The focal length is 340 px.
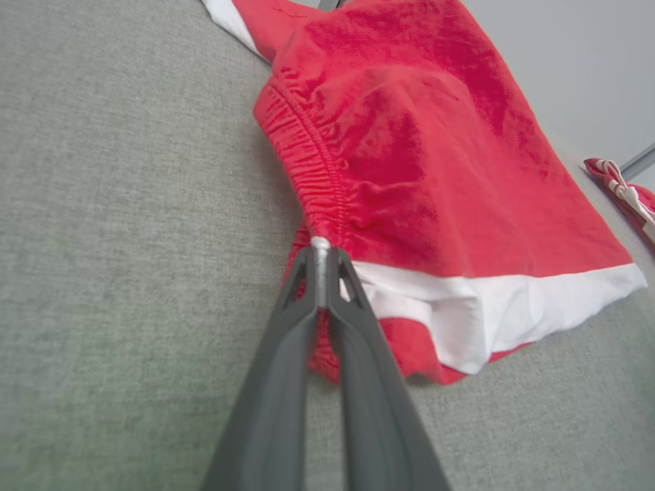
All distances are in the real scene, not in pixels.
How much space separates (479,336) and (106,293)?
4.84 inches

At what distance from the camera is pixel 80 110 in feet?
0.41

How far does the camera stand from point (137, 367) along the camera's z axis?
0.09 meters

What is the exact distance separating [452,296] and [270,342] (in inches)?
2.98

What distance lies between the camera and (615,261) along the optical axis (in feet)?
0.74

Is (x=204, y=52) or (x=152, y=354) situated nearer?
(x=152, y=354)

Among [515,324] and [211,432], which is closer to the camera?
[211,432]

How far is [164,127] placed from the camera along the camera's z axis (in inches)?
5.41

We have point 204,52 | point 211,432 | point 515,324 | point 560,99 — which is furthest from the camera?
point 560,99

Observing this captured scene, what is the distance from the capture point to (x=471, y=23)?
0.19m

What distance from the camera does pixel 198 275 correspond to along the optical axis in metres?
0.11

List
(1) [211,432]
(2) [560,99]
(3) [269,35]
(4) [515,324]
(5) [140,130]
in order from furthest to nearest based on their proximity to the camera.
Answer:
(2) [560,99], (3) [269,35], (4) [515,324], (5) [140,130], (1) [211,432]

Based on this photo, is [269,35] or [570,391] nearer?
[570,391]

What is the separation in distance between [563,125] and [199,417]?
1.07m

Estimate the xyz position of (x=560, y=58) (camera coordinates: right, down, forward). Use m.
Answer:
(0.520, -0.418, 0.709)

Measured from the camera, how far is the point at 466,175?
14.9 centimetres

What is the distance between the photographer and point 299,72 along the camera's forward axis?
5.73 inches

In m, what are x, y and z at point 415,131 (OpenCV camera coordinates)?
(0.035, -0.045, 0.131)

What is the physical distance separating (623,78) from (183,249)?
3.570 feet

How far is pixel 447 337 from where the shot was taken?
12.2 cm

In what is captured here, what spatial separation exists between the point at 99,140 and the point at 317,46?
103 mm

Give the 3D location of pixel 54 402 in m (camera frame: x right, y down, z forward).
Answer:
(-0.067, 0.039, 0.081)

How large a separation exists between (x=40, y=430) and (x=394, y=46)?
21.0 cm
